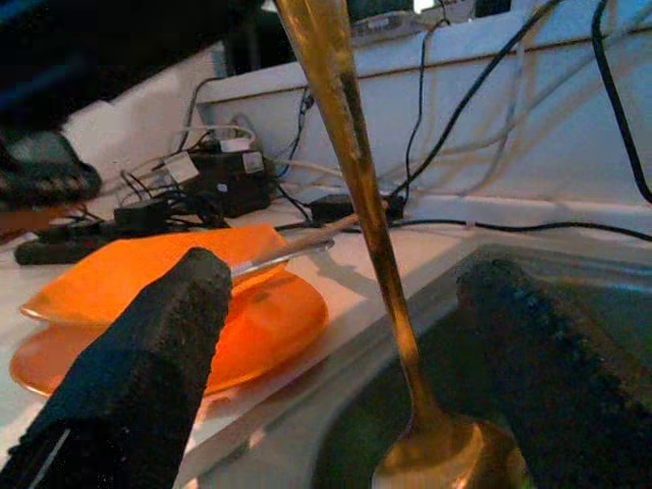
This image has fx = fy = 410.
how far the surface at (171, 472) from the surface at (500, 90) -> 47.9 cm
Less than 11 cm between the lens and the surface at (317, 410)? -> no
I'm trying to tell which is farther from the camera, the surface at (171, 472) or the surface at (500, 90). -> the surface at (500, 90)
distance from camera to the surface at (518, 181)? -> 47.0 cm
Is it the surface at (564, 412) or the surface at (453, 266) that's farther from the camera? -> the surface at (453, 266)
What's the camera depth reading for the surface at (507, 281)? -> 8.6 cm
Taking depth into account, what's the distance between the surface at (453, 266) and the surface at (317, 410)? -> 22.7 cm
